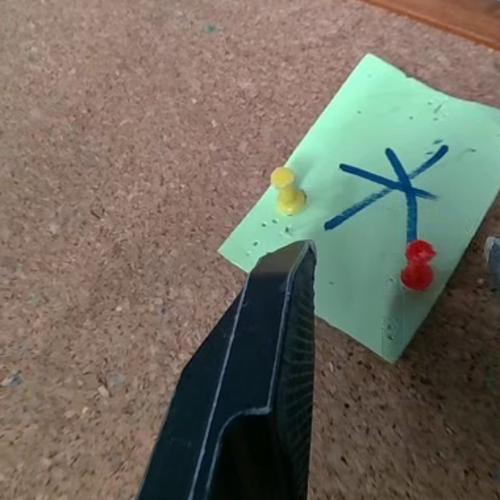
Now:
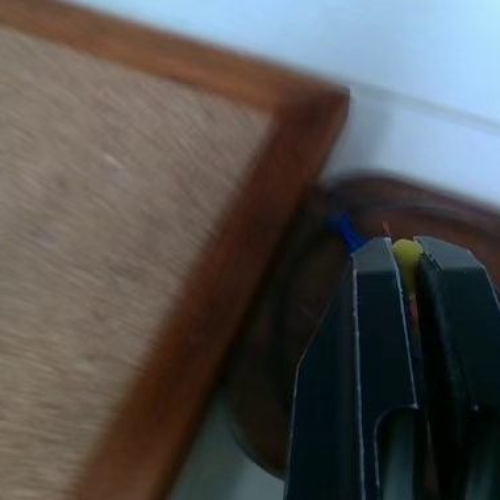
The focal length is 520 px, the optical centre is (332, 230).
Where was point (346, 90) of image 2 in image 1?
out of view
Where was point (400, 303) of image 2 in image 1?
on the gripper
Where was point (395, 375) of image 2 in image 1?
on the gripper
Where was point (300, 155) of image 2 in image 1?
out of view
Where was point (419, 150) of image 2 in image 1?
out of view
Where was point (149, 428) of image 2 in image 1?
out of view
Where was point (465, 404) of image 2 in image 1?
on the gripper
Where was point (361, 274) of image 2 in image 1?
on the gripper
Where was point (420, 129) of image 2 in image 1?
out of view
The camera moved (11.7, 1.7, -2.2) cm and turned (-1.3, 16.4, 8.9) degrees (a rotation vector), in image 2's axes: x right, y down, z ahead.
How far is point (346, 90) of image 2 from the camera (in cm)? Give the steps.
Match in image 1: out of view, so can't triangulate
Depth by eye ≈ 18.4 cm
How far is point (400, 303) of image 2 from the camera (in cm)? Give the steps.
Match in image 1: it moves with the camera, so can't triangulate
Depth by eye ≈ 7.2 cm
